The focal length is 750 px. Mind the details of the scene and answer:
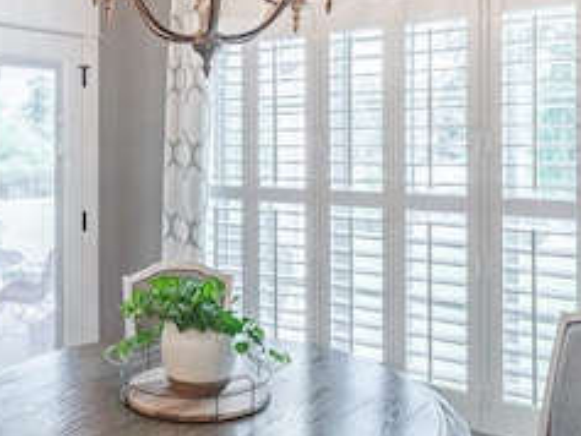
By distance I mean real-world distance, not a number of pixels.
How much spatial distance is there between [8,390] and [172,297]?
532mm

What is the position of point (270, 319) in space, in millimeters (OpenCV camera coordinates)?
(-106, 453, 3395)

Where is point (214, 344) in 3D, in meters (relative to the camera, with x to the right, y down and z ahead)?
(-0.19, 0.31, 1.82)

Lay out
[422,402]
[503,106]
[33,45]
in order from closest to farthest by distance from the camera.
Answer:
1. [422,402]
2. [503,106]
3. [33,45]

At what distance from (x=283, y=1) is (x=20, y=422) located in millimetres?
1203

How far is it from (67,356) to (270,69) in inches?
65.4

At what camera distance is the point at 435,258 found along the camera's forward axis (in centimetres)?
296

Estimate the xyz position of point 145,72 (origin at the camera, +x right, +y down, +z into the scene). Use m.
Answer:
(-0.76, -0.76, 3.76)

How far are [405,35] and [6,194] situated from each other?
6.19ft

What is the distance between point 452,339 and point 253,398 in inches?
49.6

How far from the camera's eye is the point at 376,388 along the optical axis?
207 centimetres

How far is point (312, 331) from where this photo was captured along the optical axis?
3274mm

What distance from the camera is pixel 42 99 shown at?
345 centimetres

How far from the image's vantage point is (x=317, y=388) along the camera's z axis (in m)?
2.05

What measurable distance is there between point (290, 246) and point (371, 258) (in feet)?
1.30

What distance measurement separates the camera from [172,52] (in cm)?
345

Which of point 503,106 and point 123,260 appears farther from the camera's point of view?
point 123,260

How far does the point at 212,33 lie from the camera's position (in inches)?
71.9

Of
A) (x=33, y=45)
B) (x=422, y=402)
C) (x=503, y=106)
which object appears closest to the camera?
(x=422, y=402)

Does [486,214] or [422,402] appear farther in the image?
[486,214]

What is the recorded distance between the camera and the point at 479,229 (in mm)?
2876

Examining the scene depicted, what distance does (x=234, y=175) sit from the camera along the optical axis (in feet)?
11.5
